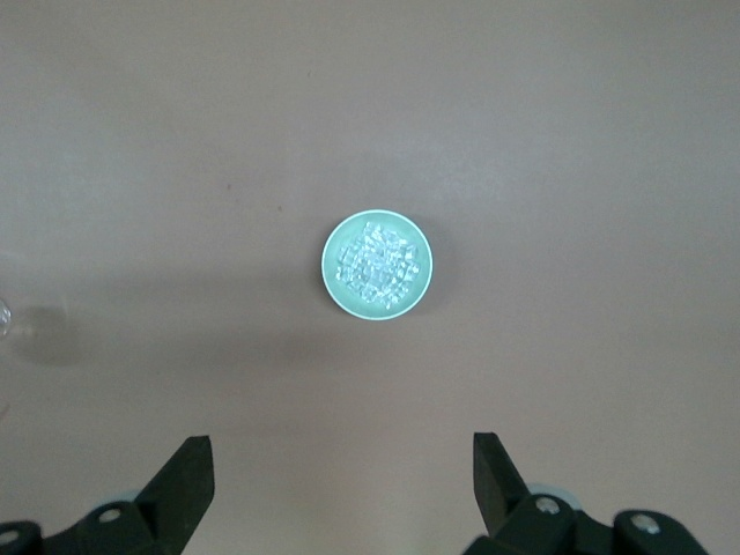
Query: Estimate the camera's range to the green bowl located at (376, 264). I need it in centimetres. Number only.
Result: 57.1
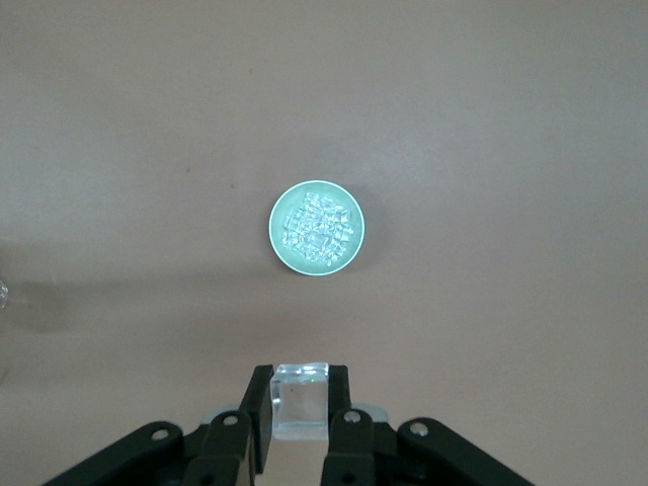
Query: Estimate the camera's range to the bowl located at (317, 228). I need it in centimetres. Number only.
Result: 57.9
